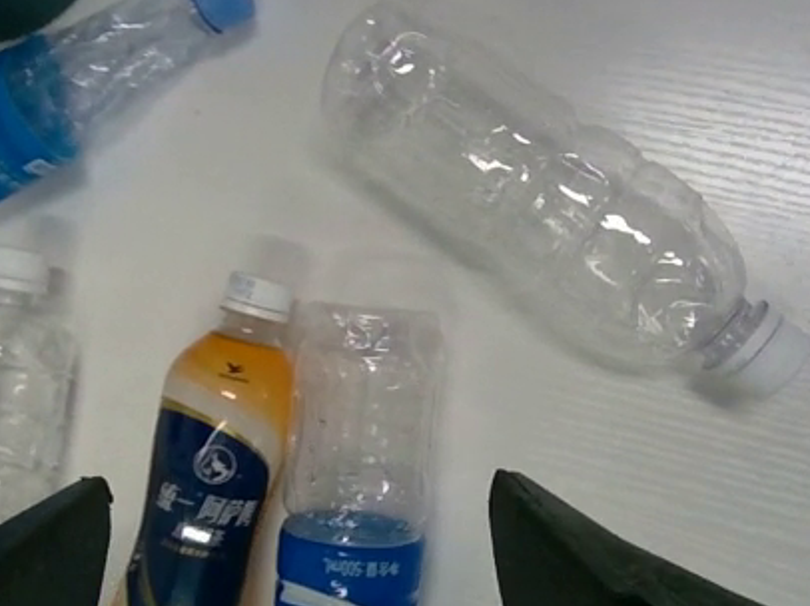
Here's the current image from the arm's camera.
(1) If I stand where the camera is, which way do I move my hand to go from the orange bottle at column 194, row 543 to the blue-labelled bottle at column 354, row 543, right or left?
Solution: right
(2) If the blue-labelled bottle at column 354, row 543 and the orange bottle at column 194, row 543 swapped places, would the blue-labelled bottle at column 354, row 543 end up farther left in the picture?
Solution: yes
